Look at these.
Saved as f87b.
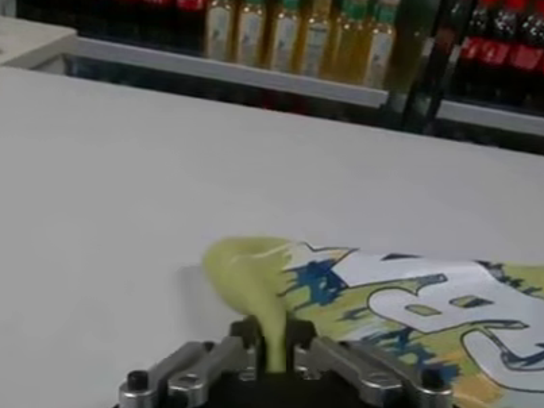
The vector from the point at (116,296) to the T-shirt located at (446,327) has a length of 0.177 m.
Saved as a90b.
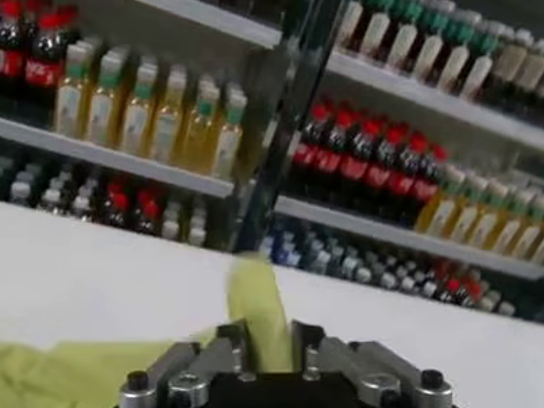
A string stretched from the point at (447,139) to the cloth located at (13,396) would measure 1.470 m.
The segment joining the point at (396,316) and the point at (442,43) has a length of 0.774 m.
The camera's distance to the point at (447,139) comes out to 1.502 m.
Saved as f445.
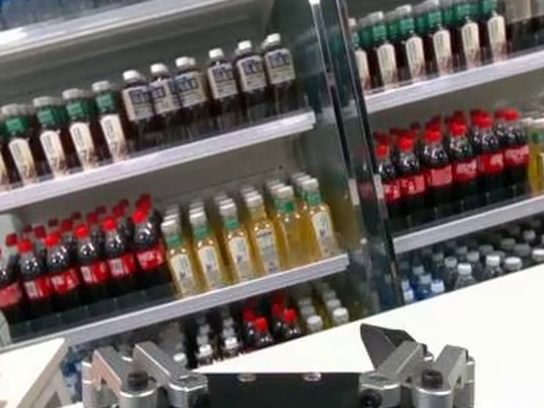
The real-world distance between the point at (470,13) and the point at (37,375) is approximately 1.232 m.
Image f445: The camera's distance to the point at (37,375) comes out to 0.669 m.
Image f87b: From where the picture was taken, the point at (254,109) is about 0.530 m away.
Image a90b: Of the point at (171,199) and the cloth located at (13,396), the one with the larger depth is the point at (171,199).
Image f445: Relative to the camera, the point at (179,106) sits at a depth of 1.050 m.
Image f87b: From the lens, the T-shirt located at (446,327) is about 0.238 m away.
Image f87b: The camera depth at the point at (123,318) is 0.221 m.
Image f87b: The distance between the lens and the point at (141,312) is 0.228 m.
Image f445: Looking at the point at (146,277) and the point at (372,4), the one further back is the point at (372,4).
